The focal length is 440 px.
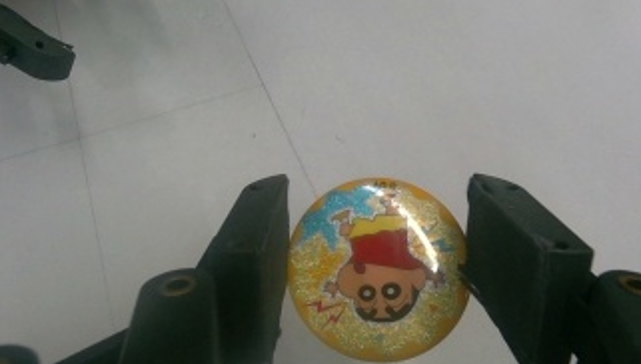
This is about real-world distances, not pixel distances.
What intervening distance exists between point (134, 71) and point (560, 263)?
22.7cm

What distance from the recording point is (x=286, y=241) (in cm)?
9.2

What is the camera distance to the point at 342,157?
20.6 centimetres

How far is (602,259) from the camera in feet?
0.59

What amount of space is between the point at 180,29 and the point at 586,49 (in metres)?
0.24

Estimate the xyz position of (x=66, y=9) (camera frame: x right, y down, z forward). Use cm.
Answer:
(-14.6, -10.0, 25.7)

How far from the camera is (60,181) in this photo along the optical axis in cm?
19.8

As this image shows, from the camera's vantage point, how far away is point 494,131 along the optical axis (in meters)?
0.21

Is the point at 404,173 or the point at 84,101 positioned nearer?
the point at 404,173

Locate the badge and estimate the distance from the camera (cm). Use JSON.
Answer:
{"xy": [378, 265], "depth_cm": 8.3}

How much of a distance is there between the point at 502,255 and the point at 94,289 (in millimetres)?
157

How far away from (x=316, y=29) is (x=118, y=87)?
0.11m

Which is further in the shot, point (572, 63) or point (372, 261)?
point (572, 63)

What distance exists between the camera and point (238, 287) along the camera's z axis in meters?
0.07

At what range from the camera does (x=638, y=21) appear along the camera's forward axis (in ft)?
0.86

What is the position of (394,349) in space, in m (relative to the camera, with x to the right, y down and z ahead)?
(0.013, 0.030, 0.078)

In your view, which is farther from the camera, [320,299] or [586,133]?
[586,133]

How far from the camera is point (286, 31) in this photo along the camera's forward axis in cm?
25.1
